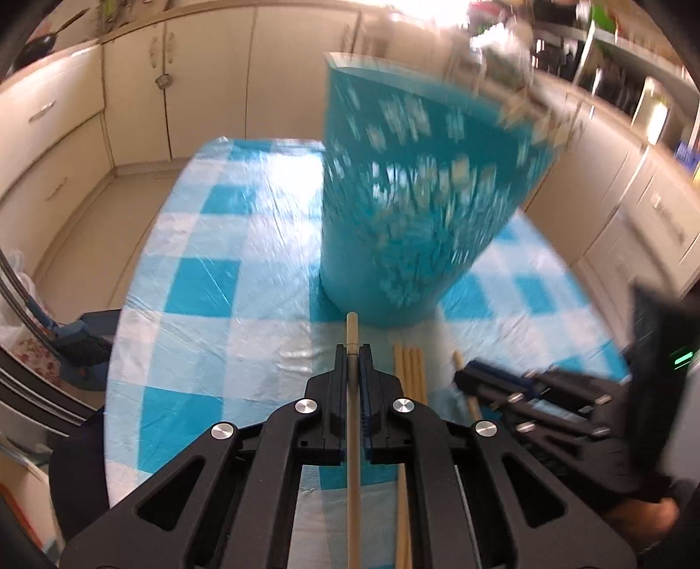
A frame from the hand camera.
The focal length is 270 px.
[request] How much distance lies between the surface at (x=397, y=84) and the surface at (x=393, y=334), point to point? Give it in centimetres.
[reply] 16
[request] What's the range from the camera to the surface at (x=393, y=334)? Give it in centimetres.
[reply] 19
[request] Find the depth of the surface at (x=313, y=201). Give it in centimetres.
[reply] 27
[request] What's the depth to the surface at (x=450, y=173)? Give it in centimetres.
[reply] 9
